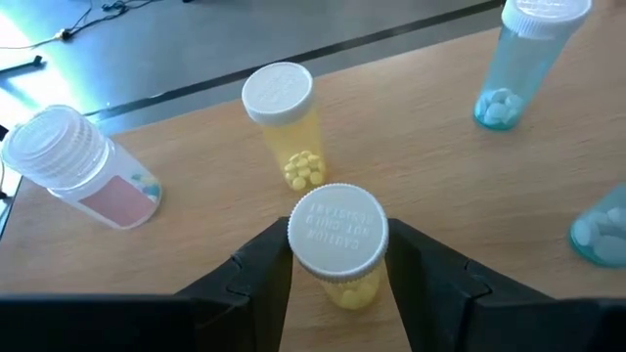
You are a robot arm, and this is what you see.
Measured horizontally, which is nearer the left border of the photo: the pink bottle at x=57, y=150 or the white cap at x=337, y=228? The pink bottle
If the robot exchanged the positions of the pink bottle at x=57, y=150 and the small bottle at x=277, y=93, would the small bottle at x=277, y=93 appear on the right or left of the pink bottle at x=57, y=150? Left
